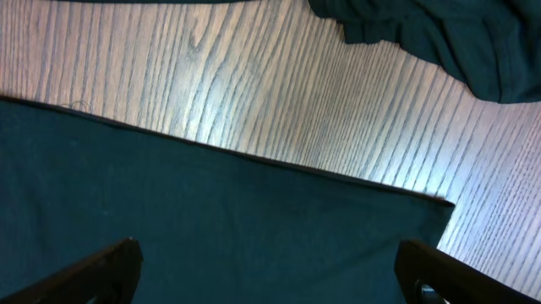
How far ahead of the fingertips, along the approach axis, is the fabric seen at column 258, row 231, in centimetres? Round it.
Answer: 12
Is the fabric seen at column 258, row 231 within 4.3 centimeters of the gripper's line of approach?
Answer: nope
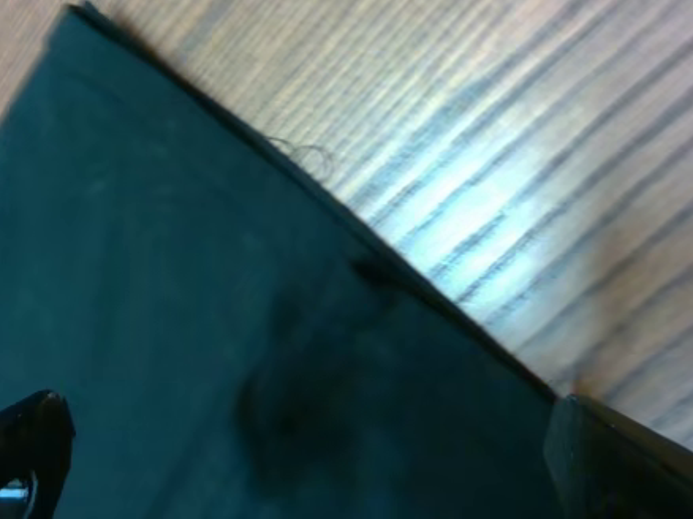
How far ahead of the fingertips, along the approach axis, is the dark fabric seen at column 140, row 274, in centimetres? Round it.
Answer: 9
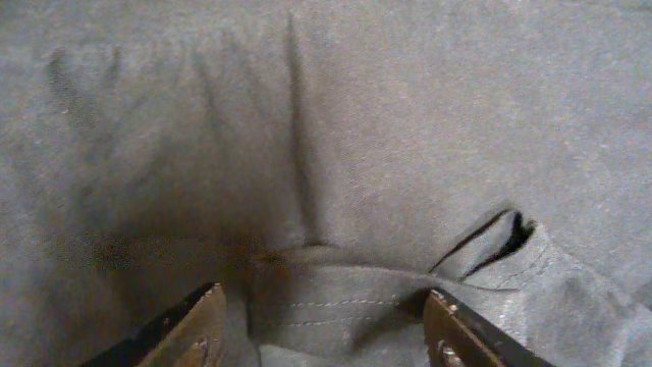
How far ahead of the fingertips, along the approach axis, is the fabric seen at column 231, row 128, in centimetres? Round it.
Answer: 5
